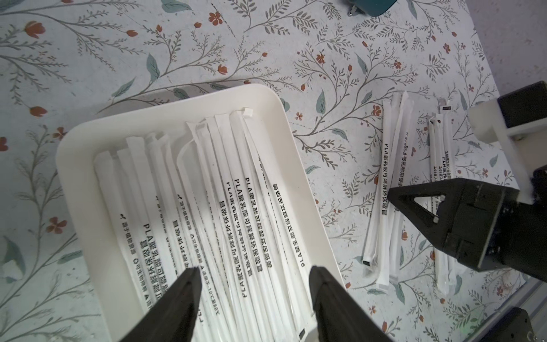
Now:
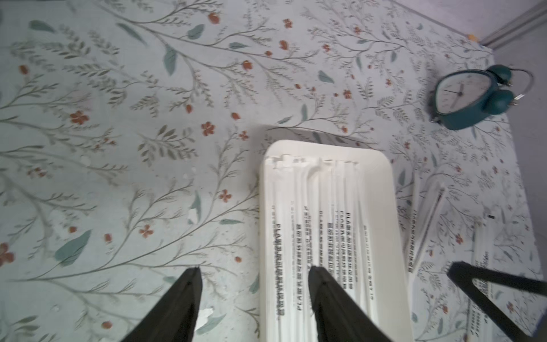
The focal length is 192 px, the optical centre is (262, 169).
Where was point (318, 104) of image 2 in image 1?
[173, 48]
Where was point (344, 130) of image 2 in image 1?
[223, 70]
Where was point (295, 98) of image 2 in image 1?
[132, 52]
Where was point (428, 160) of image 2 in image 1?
[354, 67]
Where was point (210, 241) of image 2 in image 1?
[51, 290]
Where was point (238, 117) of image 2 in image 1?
[44, 111]
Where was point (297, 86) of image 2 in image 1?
[132, 33]
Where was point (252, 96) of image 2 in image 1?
[58, 73]
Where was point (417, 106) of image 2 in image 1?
[326, 1]
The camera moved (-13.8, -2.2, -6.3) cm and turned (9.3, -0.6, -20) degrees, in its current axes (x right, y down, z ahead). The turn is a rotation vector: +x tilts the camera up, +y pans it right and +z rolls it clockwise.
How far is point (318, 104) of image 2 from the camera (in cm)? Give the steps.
Match in image 1: (173, 48)
Lens distortion: small, but non-square pixels can throw off triangulation
Depth by eye ≈ 29.1 cm
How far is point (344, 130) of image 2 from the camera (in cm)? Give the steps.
Match in image 1: (223, 70)
Lens distortion: small, but non-square pixels can throw off triangulation
Depth by eye ≈ 29.8 cm
